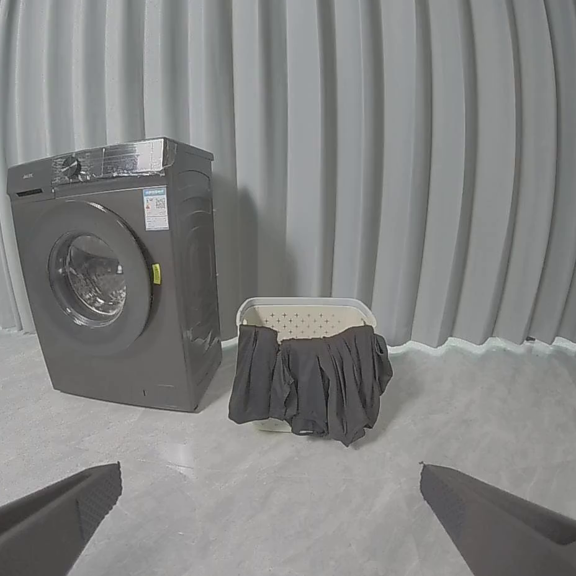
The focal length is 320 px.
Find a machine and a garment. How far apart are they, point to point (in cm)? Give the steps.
Machine: at (112, 225), depth ~ 80.6 cm
Garment: at (323, 384), depth ~ 84.0 cm
Offset across the image ~ 70.7 cm
Depth offset = 84.0 - 80.6 = 3.4 cm
Total distance = sqrt(offset across the image**2 + depth offset**2) = sqrt(70.7**2 + 3.4**2) = 70.8 cm
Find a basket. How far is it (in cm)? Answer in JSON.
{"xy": [298, 318], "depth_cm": 108.4}
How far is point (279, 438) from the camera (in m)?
0.932
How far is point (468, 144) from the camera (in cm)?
110.8
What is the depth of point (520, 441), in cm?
80.9
